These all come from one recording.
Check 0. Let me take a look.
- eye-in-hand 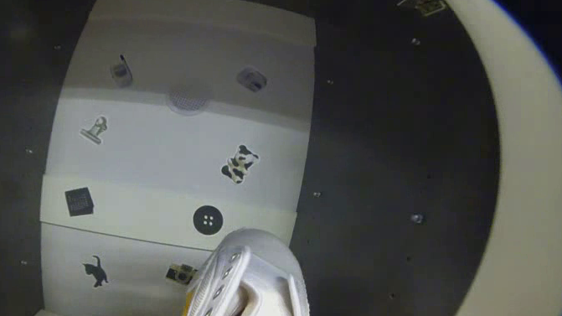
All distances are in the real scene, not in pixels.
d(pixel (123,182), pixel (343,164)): 0.26 m
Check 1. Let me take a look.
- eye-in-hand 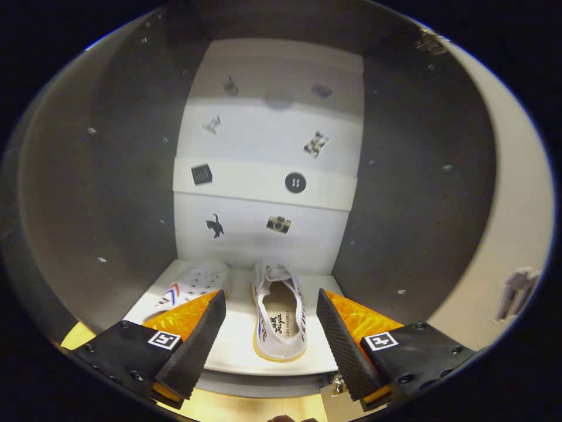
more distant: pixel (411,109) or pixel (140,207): pixel (140,207)
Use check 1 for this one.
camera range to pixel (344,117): 0.31 m
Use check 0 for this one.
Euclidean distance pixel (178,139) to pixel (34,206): 0.21 m
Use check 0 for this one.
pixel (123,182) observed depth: 0.30 m
